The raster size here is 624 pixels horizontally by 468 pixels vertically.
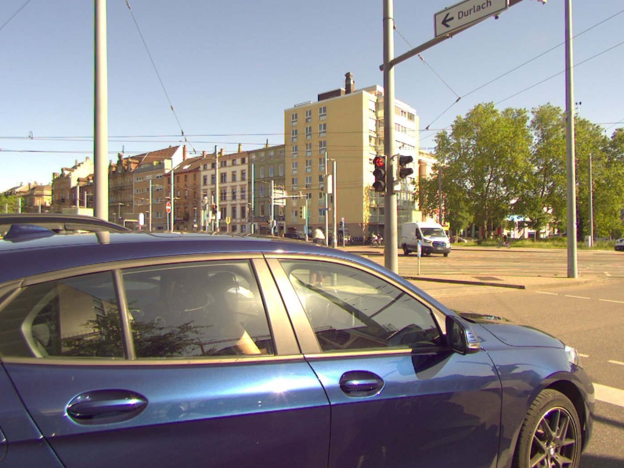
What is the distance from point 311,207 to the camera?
74168mm

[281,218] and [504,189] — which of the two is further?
[281,218]

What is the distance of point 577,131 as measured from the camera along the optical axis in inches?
2713

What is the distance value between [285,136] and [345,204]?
16944 mm

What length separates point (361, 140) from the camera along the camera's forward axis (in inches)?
2711

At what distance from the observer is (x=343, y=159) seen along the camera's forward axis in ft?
231

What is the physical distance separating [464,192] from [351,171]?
2111 cm

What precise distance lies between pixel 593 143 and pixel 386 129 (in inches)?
2970

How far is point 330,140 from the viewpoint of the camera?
72.0 m

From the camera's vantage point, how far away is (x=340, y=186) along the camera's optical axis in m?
71.0

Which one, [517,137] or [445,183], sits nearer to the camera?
[517,137]

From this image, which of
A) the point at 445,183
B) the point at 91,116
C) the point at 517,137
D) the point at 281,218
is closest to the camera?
the point at 91,116

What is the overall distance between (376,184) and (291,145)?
67.7 m

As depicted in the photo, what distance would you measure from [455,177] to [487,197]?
199 inches

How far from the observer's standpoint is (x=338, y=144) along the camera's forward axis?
71060 millimetres

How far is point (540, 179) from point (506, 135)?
1209 centimetres

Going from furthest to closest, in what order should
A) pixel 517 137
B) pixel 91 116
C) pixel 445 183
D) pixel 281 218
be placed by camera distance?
1. pixel 281 218
2. pixel 445 183
3. pixel 517 137
4. pixel 91 116

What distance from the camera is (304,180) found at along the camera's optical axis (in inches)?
2969

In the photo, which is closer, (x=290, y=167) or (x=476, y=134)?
(x=476, y=134)

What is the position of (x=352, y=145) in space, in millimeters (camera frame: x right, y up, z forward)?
(6199, 13151, 69585)

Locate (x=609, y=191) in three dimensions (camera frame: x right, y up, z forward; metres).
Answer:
(40.99, 5.63, 65.70)

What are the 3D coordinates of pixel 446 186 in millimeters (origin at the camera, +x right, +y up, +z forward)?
(19389, 6658, 66916)

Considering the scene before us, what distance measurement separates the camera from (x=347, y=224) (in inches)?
2768
